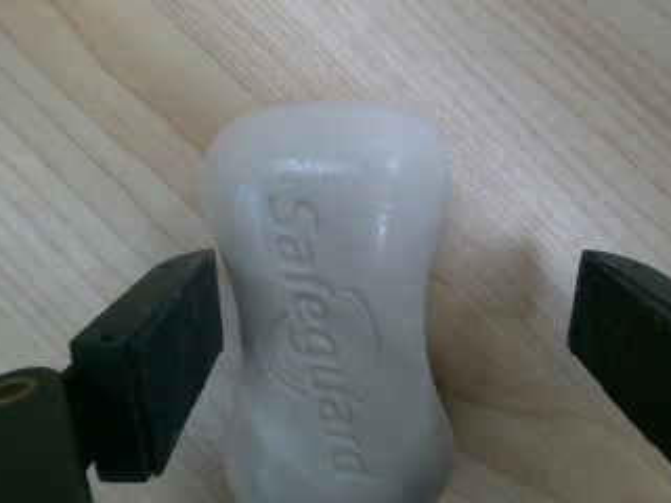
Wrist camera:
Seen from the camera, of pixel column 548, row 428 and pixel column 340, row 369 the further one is pixel column 548, row 428.
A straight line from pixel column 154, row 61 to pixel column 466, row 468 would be 13 centimetres long.
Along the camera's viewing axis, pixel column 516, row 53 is 10 centimetres out.
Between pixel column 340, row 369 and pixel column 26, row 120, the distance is 10 centimetres.
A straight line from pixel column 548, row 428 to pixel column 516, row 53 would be 9 centimetres long.
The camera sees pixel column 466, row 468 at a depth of 12 centimetres.
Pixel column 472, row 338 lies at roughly 11 centimetres from the camera.
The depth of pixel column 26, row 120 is 12 centimetres.
